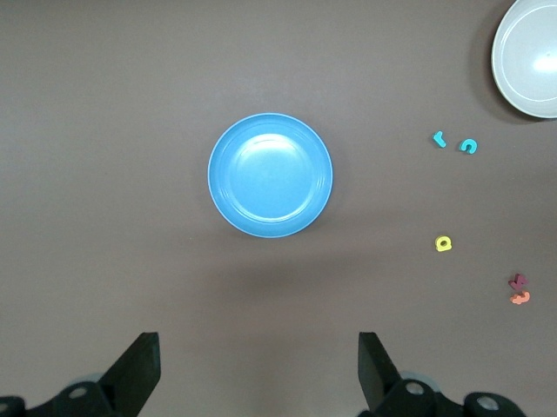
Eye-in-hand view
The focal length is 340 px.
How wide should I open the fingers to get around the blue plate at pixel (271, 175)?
201 mm
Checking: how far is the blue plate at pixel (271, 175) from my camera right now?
553 mm
